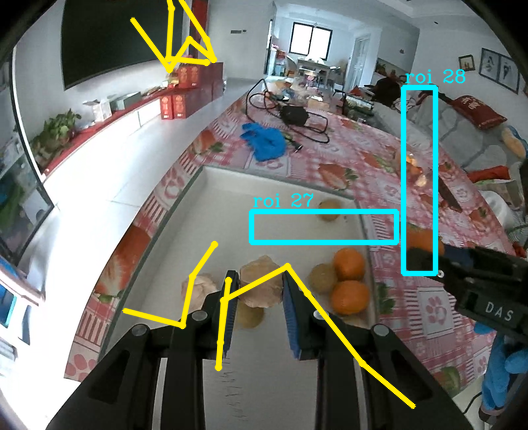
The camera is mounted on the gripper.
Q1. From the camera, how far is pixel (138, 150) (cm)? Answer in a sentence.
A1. Looking through the camera, pixel (138, 150) is about 136.1 centimetres away.

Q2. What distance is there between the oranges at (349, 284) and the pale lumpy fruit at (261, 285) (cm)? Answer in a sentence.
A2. Going straight from the oranges at (349, 284) to the pale lumpy fruit at (261, 285) covers 9.8 centimetres.

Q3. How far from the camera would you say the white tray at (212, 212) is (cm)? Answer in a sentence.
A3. In camera coordinates, the white tray at (212, 212) has a depth of 24.0 centimetres.

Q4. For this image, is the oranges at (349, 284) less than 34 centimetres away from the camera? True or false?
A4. true

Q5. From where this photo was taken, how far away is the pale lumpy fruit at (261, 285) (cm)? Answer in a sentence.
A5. The depth of the pale lumpy fruit at (261, 285) is 10.4 centimetres.

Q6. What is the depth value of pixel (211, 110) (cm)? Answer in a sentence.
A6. Pixel (211, 110) has a depth from the camera of 209.1 centimetres.

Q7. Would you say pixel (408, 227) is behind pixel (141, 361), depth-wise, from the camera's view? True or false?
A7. true

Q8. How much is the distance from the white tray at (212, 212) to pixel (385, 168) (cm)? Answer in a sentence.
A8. A straight line from the white tray at (212, 212) to pixel (385, 168) would be 41.4 centimetres long.

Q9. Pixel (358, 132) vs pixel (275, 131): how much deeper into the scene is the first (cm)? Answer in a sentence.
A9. Pixel (358, 132) is farther from the camera than pixel (275, 131) by 18.1 centimetres.

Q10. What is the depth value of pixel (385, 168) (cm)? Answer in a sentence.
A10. The estimated depth of pixel (385, 168) from the camera is 40.2 centimetres.

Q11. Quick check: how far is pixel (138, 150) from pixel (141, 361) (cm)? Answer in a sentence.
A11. From pixel (138, 150) to pixel (141, 361) it is 174.1 centimetres.

